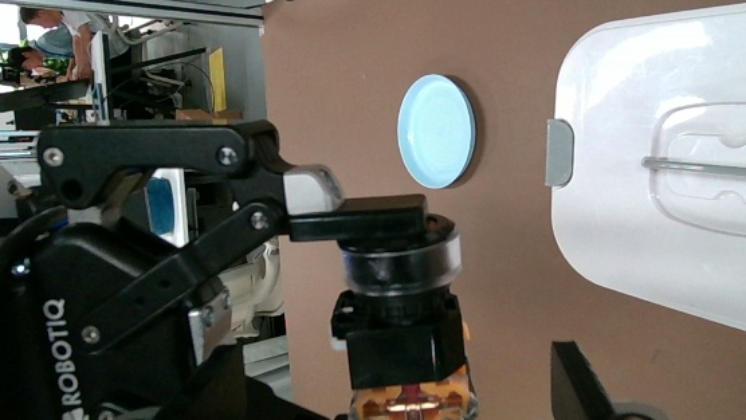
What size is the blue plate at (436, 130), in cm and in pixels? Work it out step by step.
Actual size ≈ 18.1 cm
Opposite edges: (436, 75), (436, 187)
Size in pixels = 187 - 75 = 112 px
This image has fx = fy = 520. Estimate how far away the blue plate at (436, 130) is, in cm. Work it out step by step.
Depth = focal length * actual size / size in pixels = 520 * 18.1 / 112 = 84.0 cm
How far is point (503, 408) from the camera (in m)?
0.790
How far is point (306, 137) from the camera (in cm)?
122.1
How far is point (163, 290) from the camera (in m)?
0.158
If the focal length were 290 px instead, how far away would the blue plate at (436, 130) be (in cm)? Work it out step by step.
Depth = focal length * actual size / size in pixels = 290 * 18.1 / 112 = 46.9 cm
